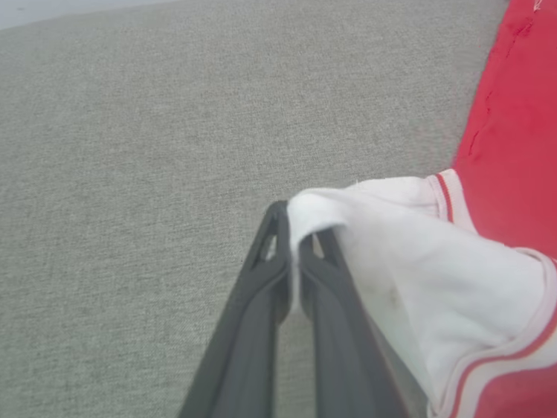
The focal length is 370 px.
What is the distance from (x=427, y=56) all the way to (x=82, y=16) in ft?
1.110

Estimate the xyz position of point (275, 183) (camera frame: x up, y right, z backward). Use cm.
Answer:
(1.5, -0.1, -20.3)

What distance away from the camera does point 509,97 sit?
0.215 metres

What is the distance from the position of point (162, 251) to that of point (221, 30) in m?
0.213

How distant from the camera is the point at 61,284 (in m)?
0.185

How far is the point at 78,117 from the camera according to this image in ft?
0.835

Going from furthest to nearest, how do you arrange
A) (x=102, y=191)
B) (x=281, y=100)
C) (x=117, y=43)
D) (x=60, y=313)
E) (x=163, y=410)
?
(x=117, y=43)
(x=281, y=100)
(x=102, y=191)
(x=60, y=313)
(x=163, y=410)

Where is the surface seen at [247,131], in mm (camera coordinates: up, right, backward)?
(49, -19, -228)

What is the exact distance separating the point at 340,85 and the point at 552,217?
5.98 inches

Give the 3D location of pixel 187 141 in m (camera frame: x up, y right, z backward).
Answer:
(0.042, -0.056, -0.228)

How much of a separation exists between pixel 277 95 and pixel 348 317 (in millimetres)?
204

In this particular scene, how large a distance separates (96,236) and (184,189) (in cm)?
5.1

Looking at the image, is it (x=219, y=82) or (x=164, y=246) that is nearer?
(x=164, y=246)

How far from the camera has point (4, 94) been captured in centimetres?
28.7

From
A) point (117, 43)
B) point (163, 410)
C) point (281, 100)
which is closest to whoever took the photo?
point (163, 410)

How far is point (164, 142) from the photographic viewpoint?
9.05 inches

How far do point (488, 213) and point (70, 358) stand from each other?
200 mm

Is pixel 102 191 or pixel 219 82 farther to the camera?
pixel 219 82

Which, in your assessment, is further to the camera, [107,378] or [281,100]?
[281,100]

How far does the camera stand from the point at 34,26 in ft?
1.191

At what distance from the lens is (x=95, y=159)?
0.750 ft

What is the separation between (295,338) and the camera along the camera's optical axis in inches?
6.11

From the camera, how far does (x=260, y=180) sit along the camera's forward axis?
0.206 meters
